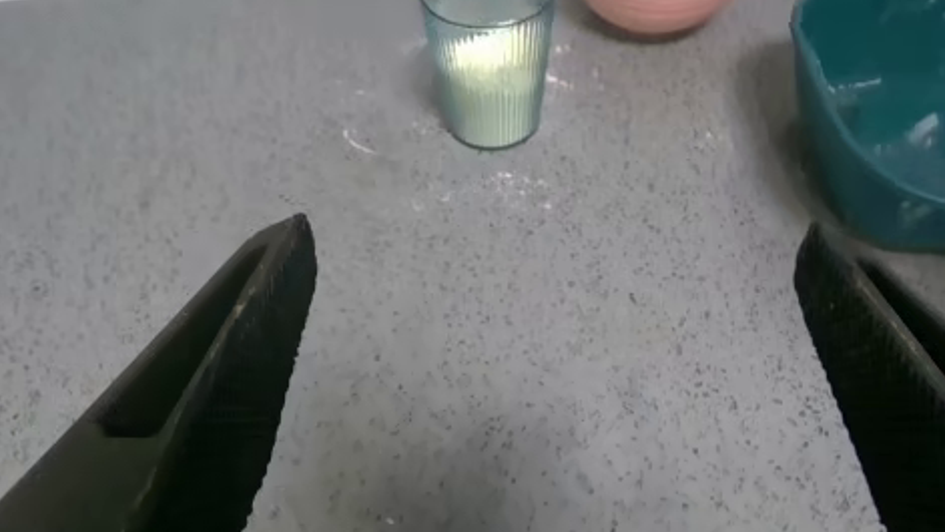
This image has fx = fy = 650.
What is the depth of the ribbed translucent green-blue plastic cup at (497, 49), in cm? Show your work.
Physical size ≈ 7.5 cm
Edges: (430, 49), (548, 49)
Size in the image = 548 − 430 = 118 px
Distance from the camera = focal length × physical size ÷ size in the image = 650 × 7.5 ÷ 118 = 41.3 cm
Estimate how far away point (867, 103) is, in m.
0.475
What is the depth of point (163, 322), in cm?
39.9
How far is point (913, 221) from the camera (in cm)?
36.4
